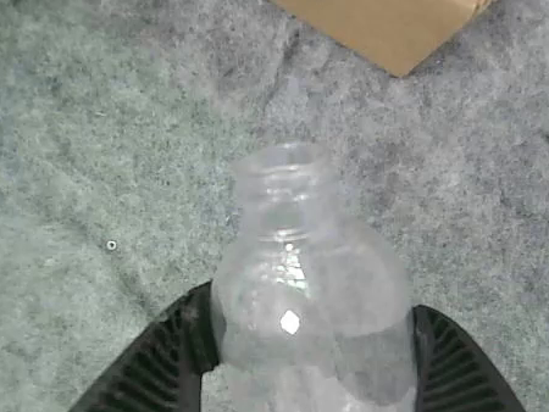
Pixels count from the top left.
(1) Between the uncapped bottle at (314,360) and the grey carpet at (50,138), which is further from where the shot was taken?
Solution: the grey carpet
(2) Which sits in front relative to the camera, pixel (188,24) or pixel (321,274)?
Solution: pixel (321,274)
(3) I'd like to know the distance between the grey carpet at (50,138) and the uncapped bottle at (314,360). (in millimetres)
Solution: about 102mm
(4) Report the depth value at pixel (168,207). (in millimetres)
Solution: about 170mm
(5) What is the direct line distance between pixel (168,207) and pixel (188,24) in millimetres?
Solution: about 57mm
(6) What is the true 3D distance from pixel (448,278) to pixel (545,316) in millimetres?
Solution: about 37mm
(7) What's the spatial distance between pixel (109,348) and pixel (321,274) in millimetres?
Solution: about 73mm
